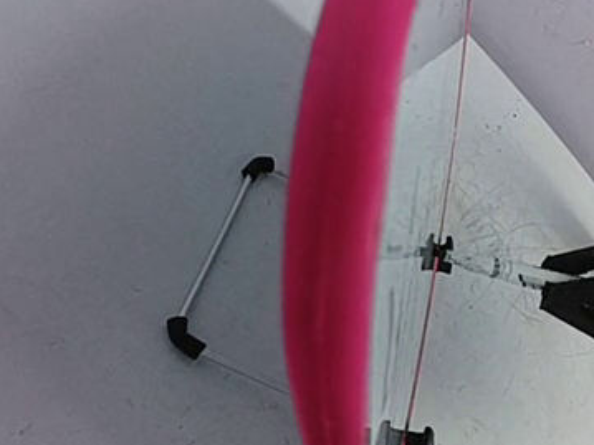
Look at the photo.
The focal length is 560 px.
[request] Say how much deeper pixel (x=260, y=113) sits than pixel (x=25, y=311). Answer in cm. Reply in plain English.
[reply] Behind pixel (x=25, y=311), at a greater camera distance, sits pixel (x=260, y=113), by 16.2 cm.
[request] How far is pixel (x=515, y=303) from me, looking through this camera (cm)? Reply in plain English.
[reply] Looking through the camera, pixel (x=515, y=303) is about 47.3 cm away.
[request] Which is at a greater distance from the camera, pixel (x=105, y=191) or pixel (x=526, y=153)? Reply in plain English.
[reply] In this photo, of pixel (x=105, y=191) and pixel (x=526, y=153), the more distant one is pixel (x=526, y=153).
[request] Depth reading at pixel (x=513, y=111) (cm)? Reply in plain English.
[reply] From the viewpoint of this photo, pixel (x=513, y=111) is 67.4 cm away.
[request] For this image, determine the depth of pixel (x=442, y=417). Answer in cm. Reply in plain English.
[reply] In this image, the depth of pixel (x=442, y=417) is roughly 36.7 cm.
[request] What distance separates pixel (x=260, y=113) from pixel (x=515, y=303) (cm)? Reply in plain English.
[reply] The distance from pixel (x=260, y=113) to pixel (x=515, y=303) is 27.6 cm.
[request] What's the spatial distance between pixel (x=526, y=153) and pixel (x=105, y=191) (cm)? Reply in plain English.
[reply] In the real scene, pixel (x=526, y=153) and pixel (x=105, y=191) are separated by 50.1 cm, point to point.
